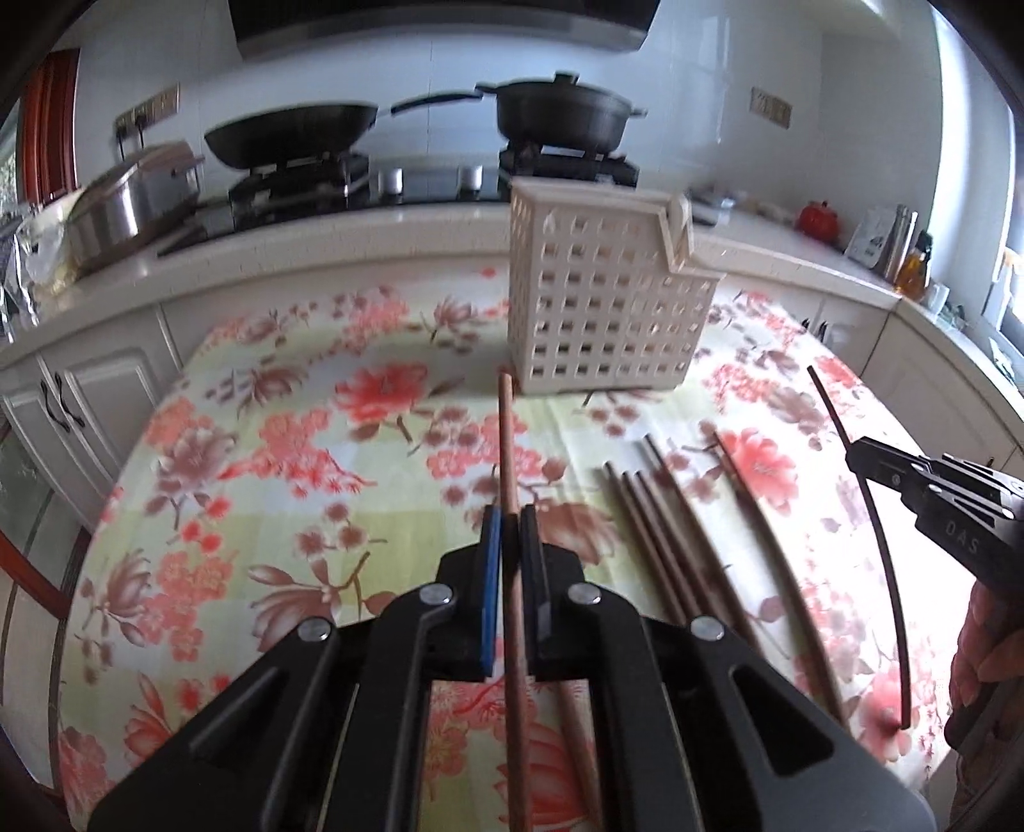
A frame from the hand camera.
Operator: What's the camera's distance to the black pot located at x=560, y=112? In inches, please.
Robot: roughly 18.0 inches
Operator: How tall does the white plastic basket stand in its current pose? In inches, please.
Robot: roughly 5.8 inches
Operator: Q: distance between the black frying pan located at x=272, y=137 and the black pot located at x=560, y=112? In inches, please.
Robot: roughly 16.9 inches
